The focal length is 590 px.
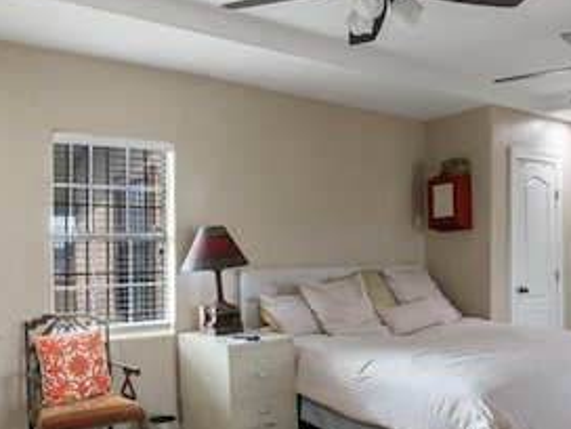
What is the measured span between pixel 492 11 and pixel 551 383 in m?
2.09

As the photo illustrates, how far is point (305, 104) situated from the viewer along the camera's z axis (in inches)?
188

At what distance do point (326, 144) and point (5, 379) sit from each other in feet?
9.67

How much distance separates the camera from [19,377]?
10.8 feet

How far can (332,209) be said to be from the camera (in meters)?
4.89

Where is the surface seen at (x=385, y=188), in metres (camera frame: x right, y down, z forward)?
(0.87, -0.22, 5.29)

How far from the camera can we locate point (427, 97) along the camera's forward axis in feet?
15.7

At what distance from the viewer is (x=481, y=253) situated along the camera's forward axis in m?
5.07

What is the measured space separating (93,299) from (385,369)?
6.21ft

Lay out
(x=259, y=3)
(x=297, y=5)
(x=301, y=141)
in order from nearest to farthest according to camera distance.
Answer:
(x=259, y=3), (x=297, y=5), (x=301, y=141)

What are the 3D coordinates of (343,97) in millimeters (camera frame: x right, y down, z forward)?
(446, -907, 4767)

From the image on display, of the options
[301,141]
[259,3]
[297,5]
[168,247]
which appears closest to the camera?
[259,3]

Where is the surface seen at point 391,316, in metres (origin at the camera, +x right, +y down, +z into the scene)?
(0.80, 0.79, 4.49)

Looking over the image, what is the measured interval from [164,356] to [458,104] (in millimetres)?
3106

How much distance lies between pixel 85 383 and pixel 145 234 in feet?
3.71

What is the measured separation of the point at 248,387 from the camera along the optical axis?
342cm

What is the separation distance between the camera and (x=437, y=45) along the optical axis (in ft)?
13.5

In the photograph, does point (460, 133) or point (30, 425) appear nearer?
point (30, 425)

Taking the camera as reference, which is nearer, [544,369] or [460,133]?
[544,369]

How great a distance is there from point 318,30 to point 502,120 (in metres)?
2.17

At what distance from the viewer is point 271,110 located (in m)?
4.55

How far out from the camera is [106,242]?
12.5 ft

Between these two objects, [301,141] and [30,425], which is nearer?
[30,425]
